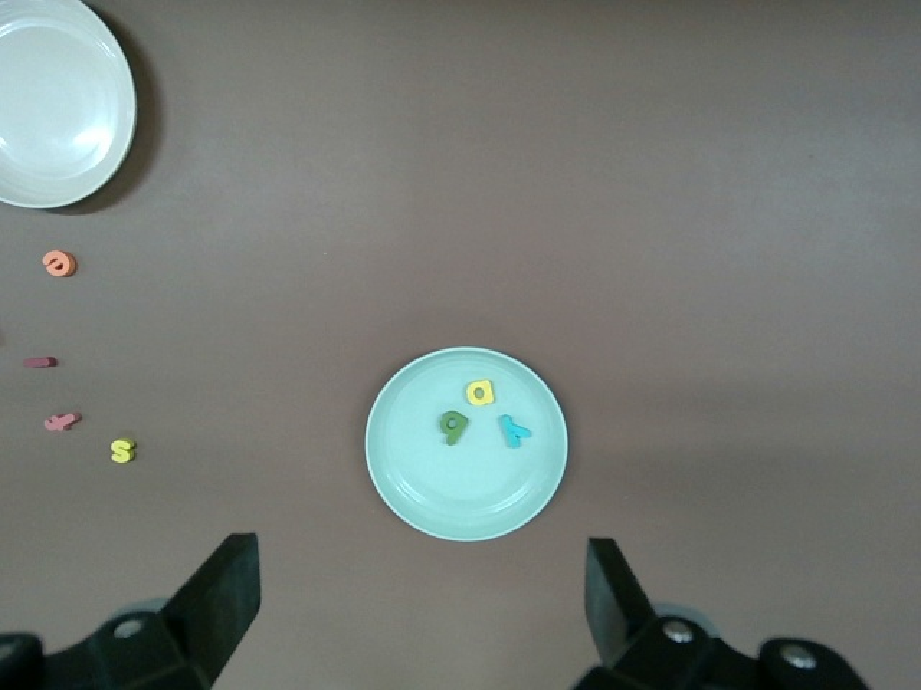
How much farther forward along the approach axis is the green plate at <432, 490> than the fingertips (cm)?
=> 39.8 centimetres
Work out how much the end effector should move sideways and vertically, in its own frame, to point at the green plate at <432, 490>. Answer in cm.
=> 1.8 centimetres to the left and 13.5 centimetres down
